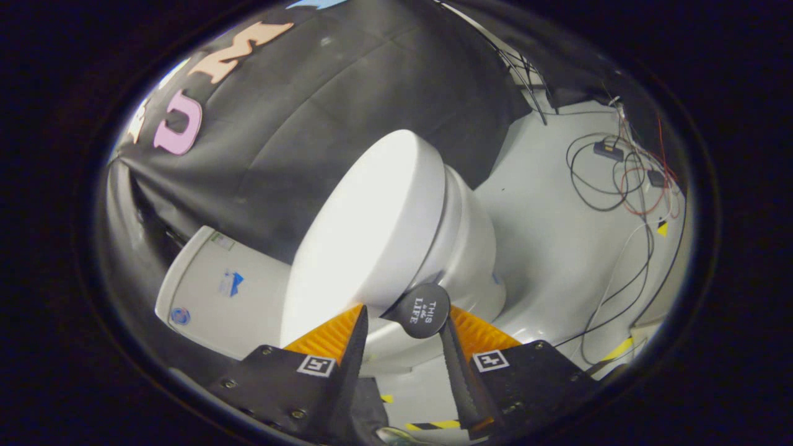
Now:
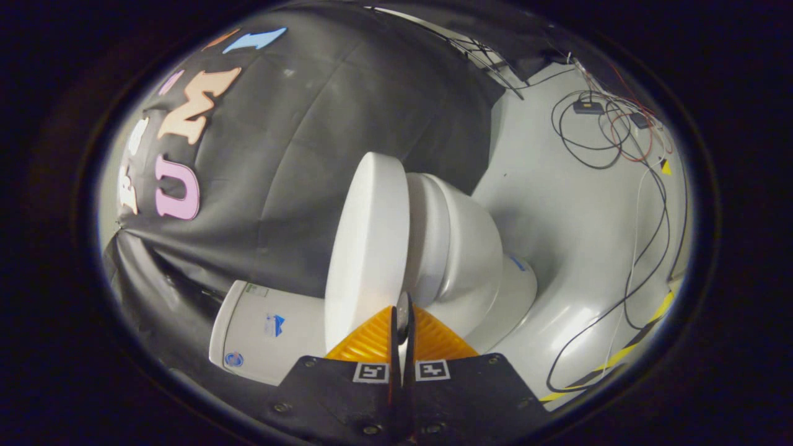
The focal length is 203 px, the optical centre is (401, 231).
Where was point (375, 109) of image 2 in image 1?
[402, 91]
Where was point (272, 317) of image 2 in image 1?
[231, 274]
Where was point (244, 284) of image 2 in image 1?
[211, 232]
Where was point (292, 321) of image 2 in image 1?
[251, 283]
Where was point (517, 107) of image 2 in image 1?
[537, 130]
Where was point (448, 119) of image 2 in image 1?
[468, 121]
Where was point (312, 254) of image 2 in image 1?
[287, 217]
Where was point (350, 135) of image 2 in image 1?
[367, 108]
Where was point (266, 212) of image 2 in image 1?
[257, 162]
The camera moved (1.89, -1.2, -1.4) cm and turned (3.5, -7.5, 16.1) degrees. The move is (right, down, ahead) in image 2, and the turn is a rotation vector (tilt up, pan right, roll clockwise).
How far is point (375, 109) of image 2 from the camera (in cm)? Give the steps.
Same point in image 1: (402, 91)
Lens distortion: too large to triangulate
Depth by eye ≈ 53.4 cm
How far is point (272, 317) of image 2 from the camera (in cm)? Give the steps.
Same point in image 1: (231, 274)
Lens distortion: too large to triangulate
Depth by eye ≈ 39.5 cm
